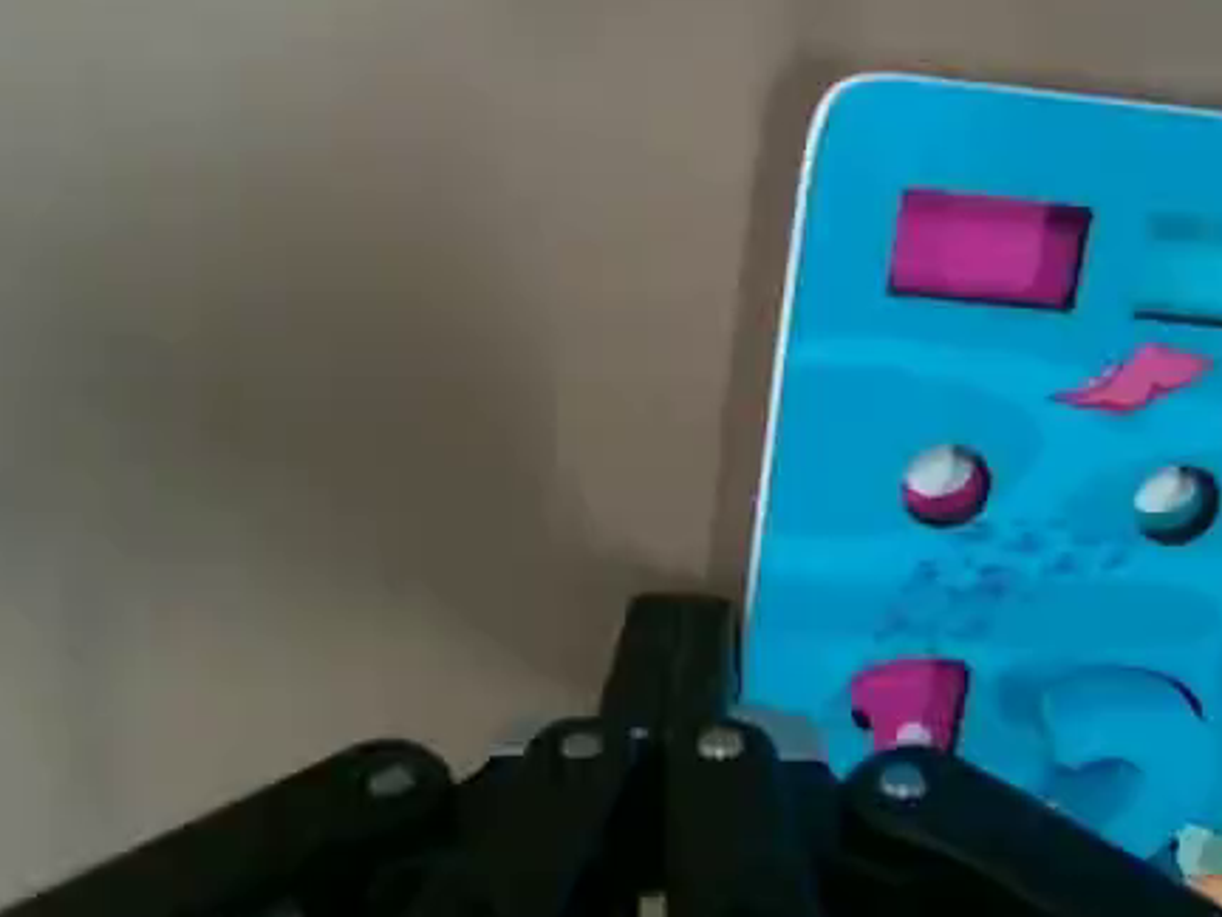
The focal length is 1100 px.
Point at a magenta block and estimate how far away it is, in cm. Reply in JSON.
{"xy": [999, 250], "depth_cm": 13.9}
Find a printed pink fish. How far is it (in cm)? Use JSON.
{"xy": [1155, 369], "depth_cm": 14.2}
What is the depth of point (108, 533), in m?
0.148
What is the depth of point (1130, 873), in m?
0.089
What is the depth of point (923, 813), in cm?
9.7
